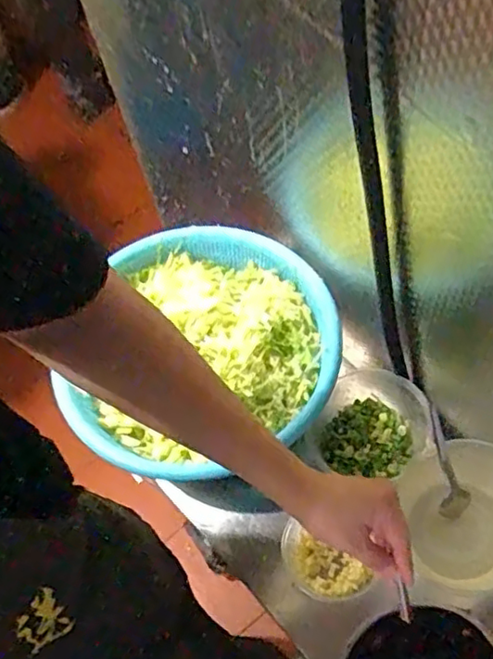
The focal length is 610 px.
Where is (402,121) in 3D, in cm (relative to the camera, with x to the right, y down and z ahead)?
(12.4, -15.4, 50.4)

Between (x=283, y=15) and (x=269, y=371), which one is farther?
(x=269, y=371)

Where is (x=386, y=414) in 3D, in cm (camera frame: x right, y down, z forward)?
(17.4, 10.7, 73.1)

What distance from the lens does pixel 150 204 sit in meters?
1.27

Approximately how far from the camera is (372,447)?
721 mm

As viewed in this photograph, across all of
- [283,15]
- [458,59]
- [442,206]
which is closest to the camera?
[458,59]

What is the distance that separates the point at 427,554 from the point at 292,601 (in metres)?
0.17

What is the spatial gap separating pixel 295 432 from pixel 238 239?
0.863ft

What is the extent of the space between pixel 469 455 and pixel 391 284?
21.4 centimetres

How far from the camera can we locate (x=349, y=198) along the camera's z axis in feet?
2.07

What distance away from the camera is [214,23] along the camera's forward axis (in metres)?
0.69

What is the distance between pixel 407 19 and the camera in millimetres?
449

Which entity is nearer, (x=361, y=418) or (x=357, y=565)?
(x=357, y=565)

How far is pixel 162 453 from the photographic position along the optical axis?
0.71m

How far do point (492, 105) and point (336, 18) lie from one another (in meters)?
0.15

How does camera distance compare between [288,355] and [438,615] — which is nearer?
[438,615]

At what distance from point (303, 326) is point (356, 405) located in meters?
0.12

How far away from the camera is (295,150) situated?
0.68m

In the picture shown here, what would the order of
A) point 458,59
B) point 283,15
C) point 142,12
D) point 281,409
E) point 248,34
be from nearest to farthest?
point 458,59 < point 283,15 < point 248,34 < point 281,409 < point 142,12

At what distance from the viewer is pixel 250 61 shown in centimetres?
66.3

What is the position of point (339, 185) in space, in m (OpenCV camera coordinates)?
(0.096, -0.133, 0.636)

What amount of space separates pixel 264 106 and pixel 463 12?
0.30 meters

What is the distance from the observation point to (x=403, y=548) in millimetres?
516
